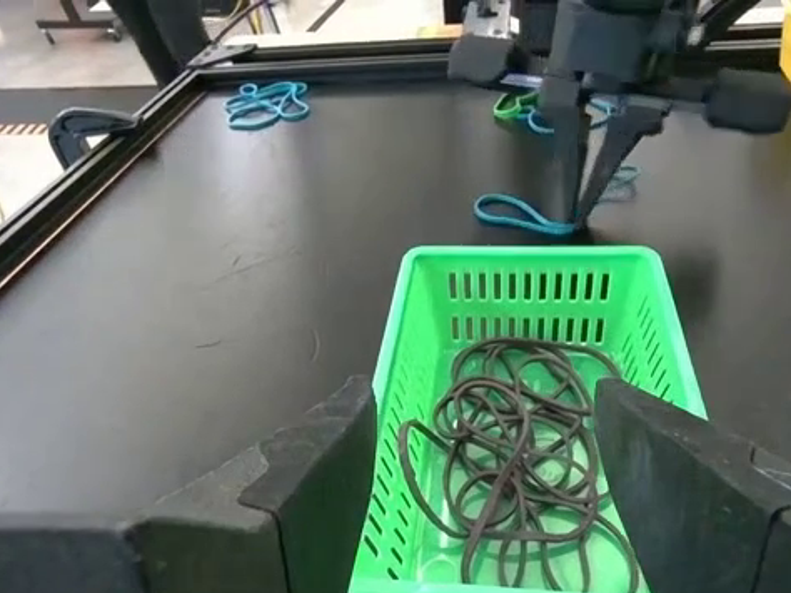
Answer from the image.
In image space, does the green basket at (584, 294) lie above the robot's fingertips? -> Yes.
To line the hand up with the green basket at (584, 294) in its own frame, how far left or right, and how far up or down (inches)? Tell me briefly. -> Move the gripper 2.3 inches right and 1.0 inches down.
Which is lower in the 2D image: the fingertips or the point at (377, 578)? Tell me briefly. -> In the 2D image, the point at (377, 578) appears lower than the fingertips.
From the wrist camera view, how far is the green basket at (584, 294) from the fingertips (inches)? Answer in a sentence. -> The distance from the fingertips to the green basket is 6.2 inches.
